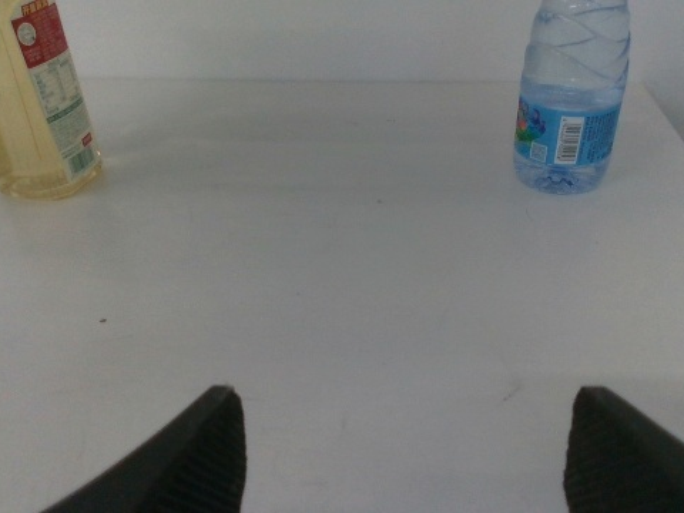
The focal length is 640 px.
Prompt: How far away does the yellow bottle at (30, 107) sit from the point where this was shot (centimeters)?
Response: 41.6 centimetres or so.

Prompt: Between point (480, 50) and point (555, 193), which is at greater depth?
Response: Point (480, 50), I'd say.

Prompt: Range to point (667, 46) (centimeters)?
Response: Looks like 56.8 centimetres.

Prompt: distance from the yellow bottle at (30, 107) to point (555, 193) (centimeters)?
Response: 34.3 centimetres or so.

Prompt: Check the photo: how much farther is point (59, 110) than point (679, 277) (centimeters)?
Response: Around 7.3 centimetres, I think.

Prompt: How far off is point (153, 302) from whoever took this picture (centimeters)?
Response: Maybe 36.1 centimetres.

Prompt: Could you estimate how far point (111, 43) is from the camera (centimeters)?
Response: That's 62.7 centimetres.

